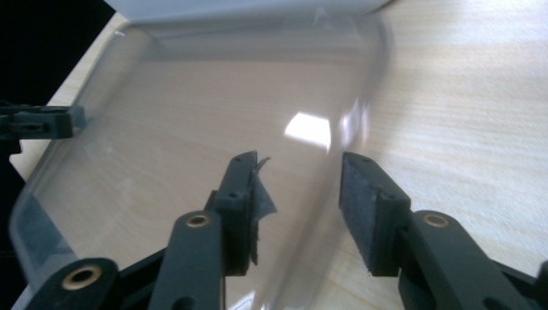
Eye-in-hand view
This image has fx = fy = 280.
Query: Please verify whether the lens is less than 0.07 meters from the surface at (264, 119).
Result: no
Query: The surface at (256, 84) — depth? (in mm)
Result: Somewhere near 194 millimeters.
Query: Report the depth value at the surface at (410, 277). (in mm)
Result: Roughly 68 millimeters.
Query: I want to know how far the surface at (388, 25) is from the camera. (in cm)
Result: Estimated at 15.9 centimeters.
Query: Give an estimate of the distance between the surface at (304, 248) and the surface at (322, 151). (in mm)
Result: It comes to 48 millimeters.
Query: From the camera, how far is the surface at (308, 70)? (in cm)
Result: It's about 17.5 centimeters away.
